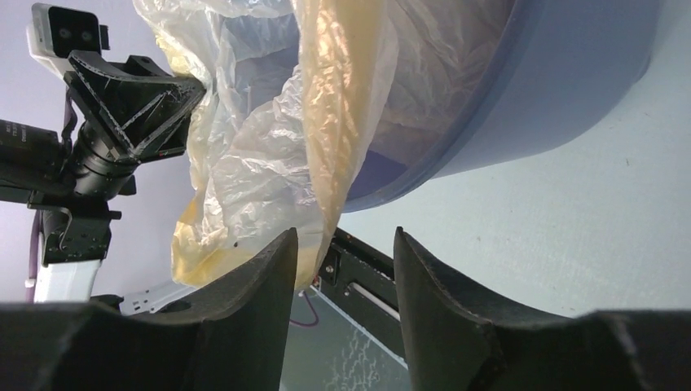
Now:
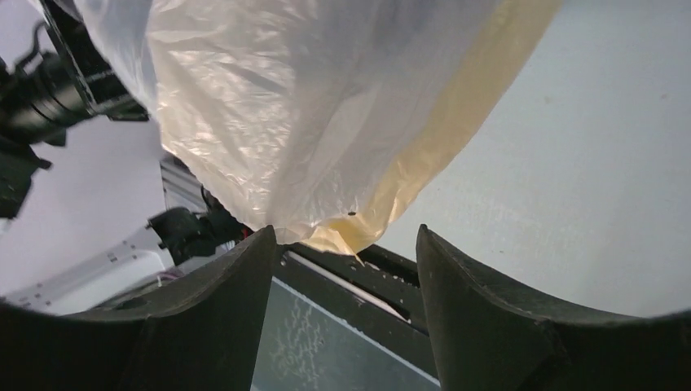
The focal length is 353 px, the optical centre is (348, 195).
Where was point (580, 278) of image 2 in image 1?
hidden
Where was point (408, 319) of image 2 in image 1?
hidden
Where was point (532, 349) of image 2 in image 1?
on the gripper
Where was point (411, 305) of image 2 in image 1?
hidden
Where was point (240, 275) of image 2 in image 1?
on the gripper
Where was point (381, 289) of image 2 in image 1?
hidden
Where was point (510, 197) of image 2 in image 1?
[584, 255]
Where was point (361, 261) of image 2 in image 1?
hidden
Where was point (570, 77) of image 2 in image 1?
[653, 143]
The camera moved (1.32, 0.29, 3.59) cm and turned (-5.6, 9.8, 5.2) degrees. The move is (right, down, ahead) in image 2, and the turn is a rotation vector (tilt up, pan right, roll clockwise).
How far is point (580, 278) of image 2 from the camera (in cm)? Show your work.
In image 1: hidden, so can't triangulate
Depth ≈ 32.0 cm
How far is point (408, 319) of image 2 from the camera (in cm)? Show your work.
In image 1: hidden, so can't triangulate
Depth ≈ 46.3 cm
